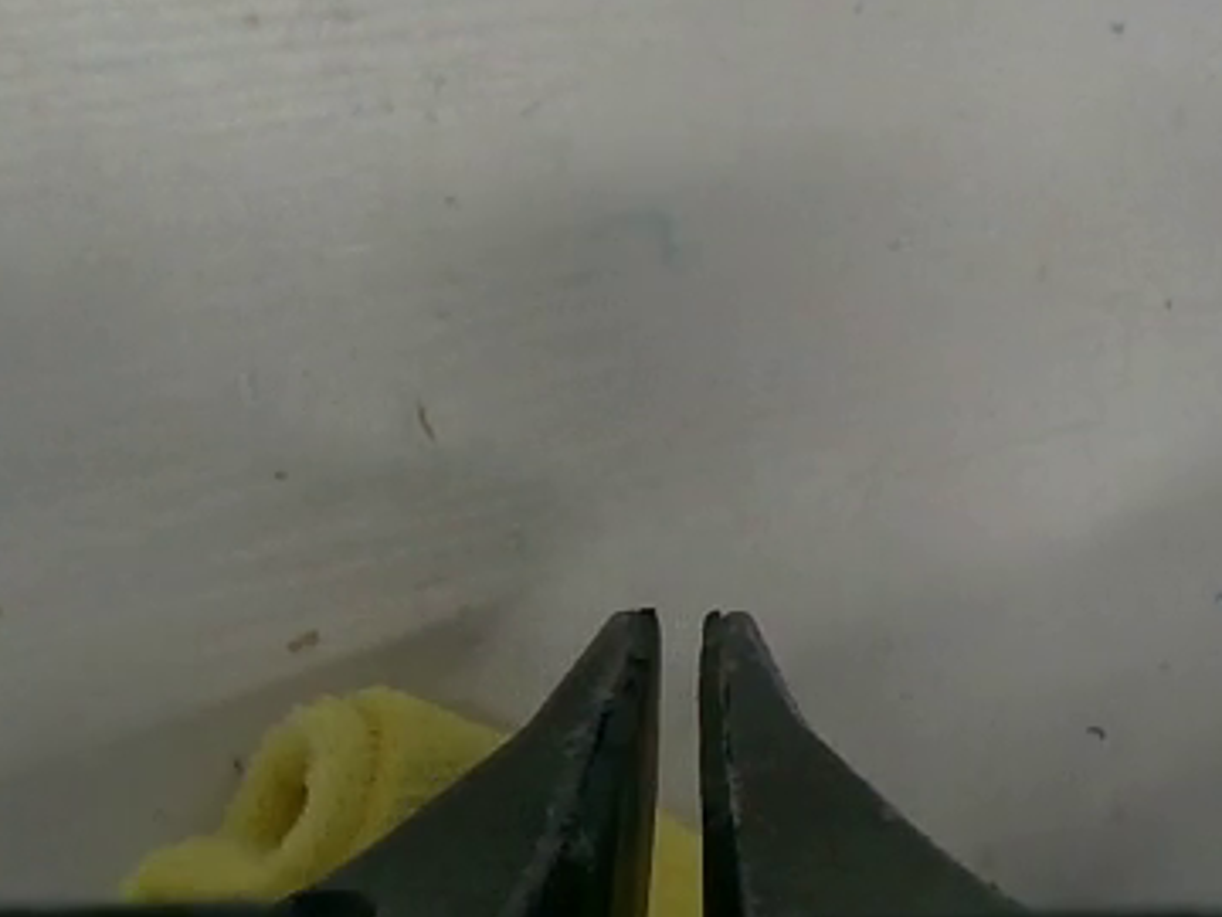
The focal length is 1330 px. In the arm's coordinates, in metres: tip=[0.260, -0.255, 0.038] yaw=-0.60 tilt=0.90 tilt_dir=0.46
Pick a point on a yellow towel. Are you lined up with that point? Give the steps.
Yellow towel: at (347, 765)
Where the gripper would land if lowered straight down: (572, 579)
Gap right in the picture ≈ -0.033 m
Gap up in the picture ≈ -0.015 m
Picture right, in the arm's axes = (cos(yaw), sin(yaw)) = (cos(-0.60), sin(-0.60)) = (0.825, -0.565)
Picture up, in the arm's axes = (-sin(yaw), cos(yaw)) = (0.565, 0.825)
Move = gap right × picture right + gap up × picture up = -0.033 × (0.825, -0.565) + (-0.015) × (0.565, 0.825) = (-0.036, 0.006) m
Target = tip + move = (0.260, -0.255) + (-0.036, 0.006) = (0.224, -0.249) m
Length of the move = √((-0.036)² + 0.006²) = 0.036 m
Lined up (within 0.02 m)? 0.036 ≥ 0.02, so no
